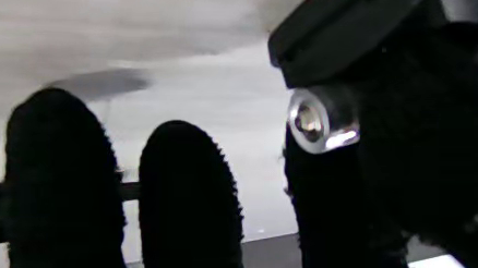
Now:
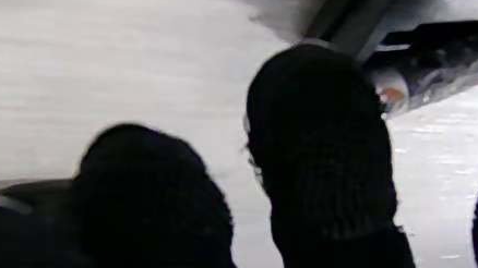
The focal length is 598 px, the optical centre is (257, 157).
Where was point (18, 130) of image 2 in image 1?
out of view
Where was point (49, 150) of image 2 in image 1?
out of view
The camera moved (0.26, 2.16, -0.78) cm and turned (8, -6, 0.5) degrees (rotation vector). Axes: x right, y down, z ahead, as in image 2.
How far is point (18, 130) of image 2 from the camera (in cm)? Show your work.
Same point in image 1: out of view, so can't triangulate
Estimated depth ≈ 12.9 cm
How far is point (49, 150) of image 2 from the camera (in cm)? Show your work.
Same point in image 1: out of view, so can't triangulate
Estimated depth ≈ 14.1 cm
